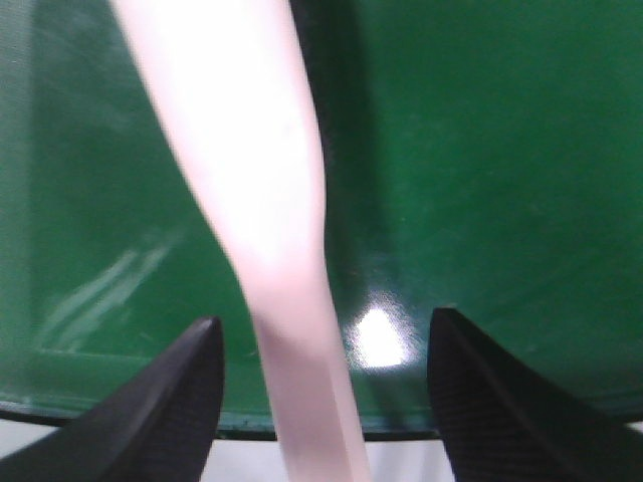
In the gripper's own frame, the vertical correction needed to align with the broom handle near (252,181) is 0.039 m up.
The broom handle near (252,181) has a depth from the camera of 0.116 m.
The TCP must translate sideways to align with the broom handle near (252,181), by 0.016 m left.
